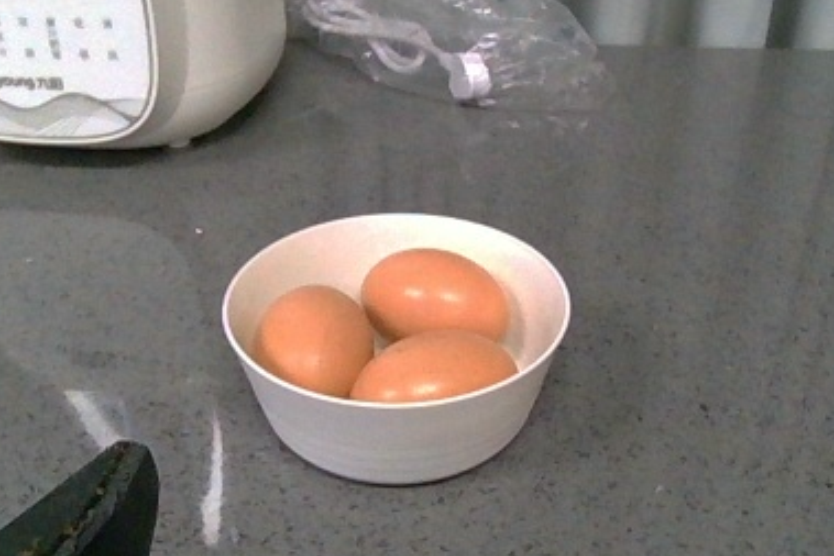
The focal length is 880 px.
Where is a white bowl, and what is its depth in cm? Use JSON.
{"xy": [357, 440], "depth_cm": 26.7}
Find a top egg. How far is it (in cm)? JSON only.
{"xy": [419, 291], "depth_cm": 32.3}
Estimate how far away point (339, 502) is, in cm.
28.4
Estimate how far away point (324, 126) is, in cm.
56.7
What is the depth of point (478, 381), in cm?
27.4
